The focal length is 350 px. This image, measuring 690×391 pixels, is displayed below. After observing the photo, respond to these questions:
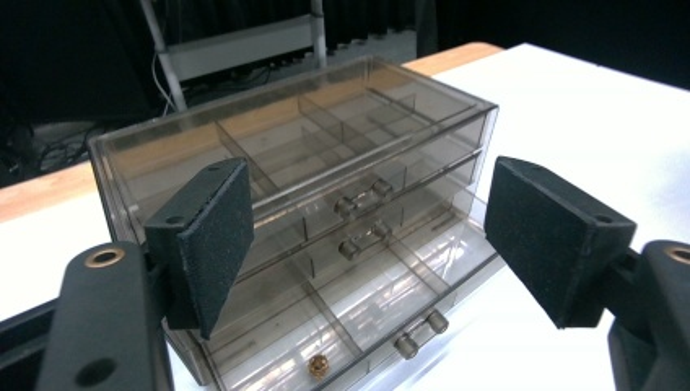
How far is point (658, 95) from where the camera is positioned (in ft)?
1.54

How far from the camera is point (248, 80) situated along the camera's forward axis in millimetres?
2118

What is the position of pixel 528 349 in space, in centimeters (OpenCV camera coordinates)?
(11.2, 9.4, 21.2)

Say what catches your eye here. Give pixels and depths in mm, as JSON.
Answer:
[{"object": "drawer handles", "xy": [363, 197], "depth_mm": 196}]

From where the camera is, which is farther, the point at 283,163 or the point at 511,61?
the point at 511,61

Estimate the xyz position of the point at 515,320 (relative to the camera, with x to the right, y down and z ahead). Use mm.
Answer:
(111, 81, 227)

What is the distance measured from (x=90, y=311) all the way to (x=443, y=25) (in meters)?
1.53

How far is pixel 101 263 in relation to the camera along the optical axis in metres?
0.07

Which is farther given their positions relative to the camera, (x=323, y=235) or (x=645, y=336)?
(x=323, y=235)

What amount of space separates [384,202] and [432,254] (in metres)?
0.09

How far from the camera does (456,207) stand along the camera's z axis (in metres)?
0.30

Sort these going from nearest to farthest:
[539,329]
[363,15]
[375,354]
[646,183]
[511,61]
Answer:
[375,354], [539,329], [646,183], [511,61], [363,15]

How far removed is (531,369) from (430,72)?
468 millimetres

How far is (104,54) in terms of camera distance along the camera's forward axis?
4.803ft

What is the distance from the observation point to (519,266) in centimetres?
9.3

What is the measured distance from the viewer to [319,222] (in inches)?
7.49

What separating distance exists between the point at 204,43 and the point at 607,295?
1727 millimetres

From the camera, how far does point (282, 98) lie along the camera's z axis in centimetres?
27.5
